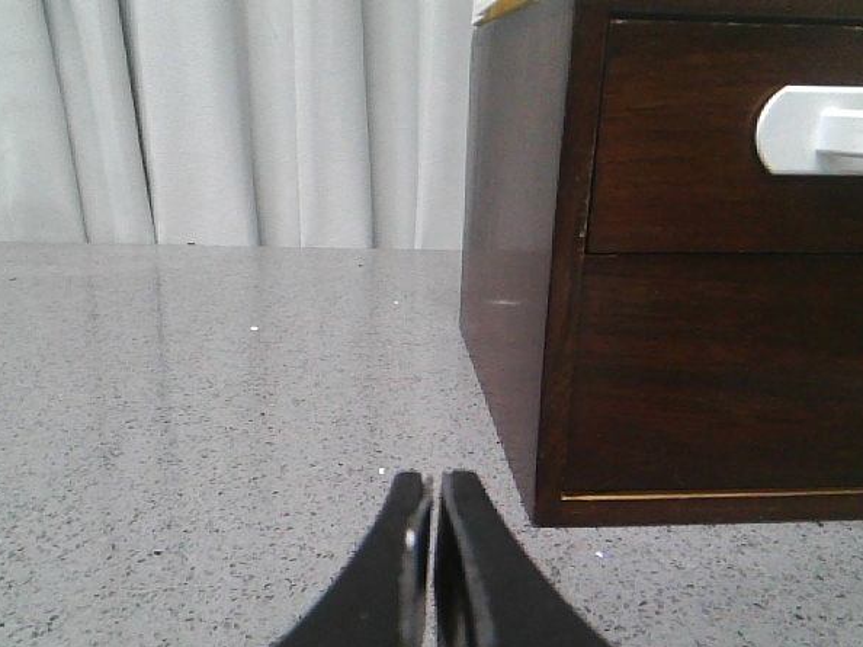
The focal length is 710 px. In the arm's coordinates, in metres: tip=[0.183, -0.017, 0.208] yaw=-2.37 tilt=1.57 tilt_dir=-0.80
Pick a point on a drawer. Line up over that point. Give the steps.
Drawer: at (689, 138)
Going straight down, the gripper lands: below the picture
Gap right in the picture ≈ 0.090 m
Gap up in the picture ≈ 0.162 m
Picture right, in the arm's axes = (cos(yaw), sin(yaw)) = (cos(-2.37), sin(-2.37)) = (-0.717, -0.697)
Picture up, in the arm's axes = (-sin(yaw), cos(yaw)) = (0.697, -0.717)
Move = gap right * picture right + gap up * picture up = 0.090 * (-0.717, -0.697) + 0.162 * (0.697, -0.717) = (0.048, -0.179) m
Target = tip + move = (0.183, -0.017) + (0.048, -0.179) = (0.231, -0.196) m
Distance to move = sqrt(0.048^2 + (-0.179)^2) = 0.185 m
Already lined up (within 0.02 m)? 0.185 >= 0.02, so no
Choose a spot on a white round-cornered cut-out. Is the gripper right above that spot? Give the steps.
White round-cornered cut-out: at (830, 130)
Going straight down, the gripper lands: below the picture
Gap right in the picture ≈ 0.136 m
Gap up in the picture ≈ 0.155 m
Picture right, in the arm's axes = (cos(yaw), sin(yaw)) = (cos(-2.37), sin(-2.37)) = (-0.717, -0.697)
Picture up, in the arm's axes = (-sin(yaw), cos(yaw)) = (0.697, -0.717)
Move = gap right * picture right + gap up * picture up = 0.136 * (-0.717, -0.697) + 0.155 * (0.697, -0.717) = (0.011, -0.206) m
Target = tip + move = (0.183, -0.017) + (0.011, -0.206) = (0.194, -0.223) m
Distance to move = sqrt(0.011^2 + (-0.206)^2) = 0.206 m
Lined up (within 0.02 m)? 0.206 >= 0.02, so no
